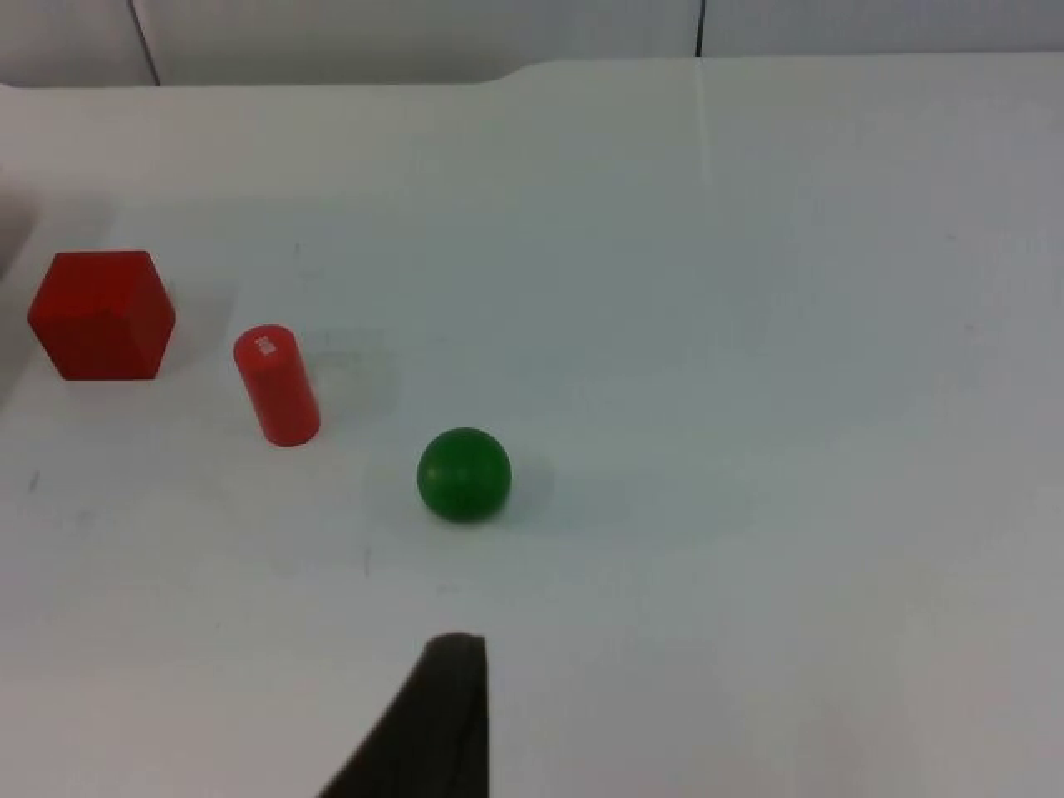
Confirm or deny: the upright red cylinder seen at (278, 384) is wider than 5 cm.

no

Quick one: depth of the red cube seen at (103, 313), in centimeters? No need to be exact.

About 51 cm from the camera.

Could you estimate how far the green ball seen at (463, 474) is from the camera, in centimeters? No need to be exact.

Depth: 45 cm.

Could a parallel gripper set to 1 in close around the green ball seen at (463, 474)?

no

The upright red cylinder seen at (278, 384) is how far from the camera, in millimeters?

Its depth is about 476 mm.

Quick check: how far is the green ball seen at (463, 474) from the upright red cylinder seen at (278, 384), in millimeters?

Around 99 mm.

